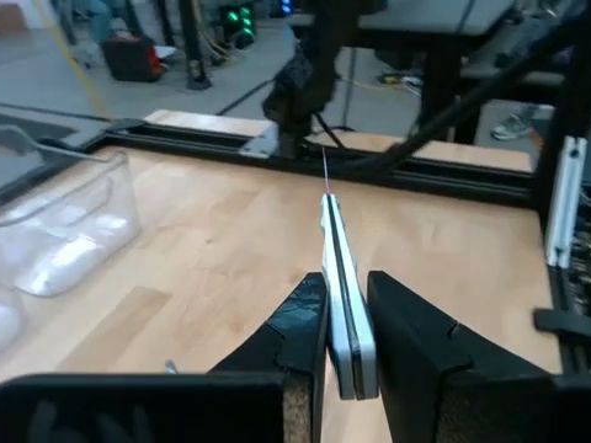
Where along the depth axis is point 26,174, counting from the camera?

Looks like 63.8 cm.

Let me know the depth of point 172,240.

That's 51.0 cm.

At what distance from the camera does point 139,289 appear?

43.8 cm or so.

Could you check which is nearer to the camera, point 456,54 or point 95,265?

The closer one is point 95,265.

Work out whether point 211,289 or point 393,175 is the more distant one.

It's point 393,175.

